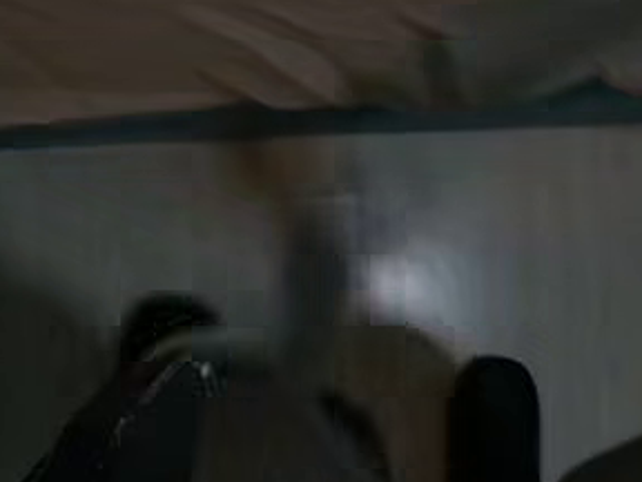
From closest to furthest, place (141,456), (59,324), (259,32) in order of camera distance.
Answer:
(141,456)
(259,32)
(59,324)

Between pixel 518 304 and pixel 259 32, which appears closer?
pixel 259 32

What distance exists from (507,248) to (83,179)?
0.286 m

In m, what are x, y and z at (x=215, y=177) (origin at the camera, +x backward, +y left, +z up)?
(-0.607, 0.068, 0.041)

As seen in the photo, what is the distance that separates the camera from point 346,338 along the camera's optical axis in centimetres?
61.3

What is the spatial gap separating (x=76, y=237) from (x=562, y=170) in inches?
13.11

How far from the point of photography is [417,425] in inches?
24.35

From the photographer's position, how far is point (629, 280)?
63.9 cm

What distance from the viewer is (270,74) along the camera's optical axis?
0.345 meters

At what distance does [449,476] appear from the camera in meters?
0.620

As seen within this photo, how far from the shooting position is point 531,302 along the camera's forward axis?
24.83 inches

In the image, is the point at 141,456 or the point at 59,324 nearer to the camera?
the point at 141,456

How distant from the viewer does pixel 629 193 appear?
2.107ft

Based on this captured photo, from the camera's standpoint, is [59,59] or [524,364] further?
[524,364]

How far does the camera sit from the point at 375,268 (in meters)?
0.618

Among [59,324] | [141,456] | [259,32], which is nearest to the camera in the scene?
[141,456]

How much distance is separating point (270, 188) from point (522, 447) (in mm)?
244

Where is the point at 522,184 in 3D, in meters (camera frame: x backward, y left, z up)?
(-0.633, -0.143, 0.040)

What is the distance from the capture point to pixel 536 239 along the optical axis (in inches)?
24.90

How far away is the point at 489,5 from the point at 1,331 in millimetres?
410

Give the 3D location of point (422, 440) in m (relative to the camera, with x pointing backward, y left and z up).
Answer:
(-0.618, -0.071, -0.138)

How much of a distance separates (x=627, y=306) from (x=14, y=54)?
469mm

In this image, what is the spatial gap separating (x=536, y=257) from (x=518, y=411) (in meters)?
0.109
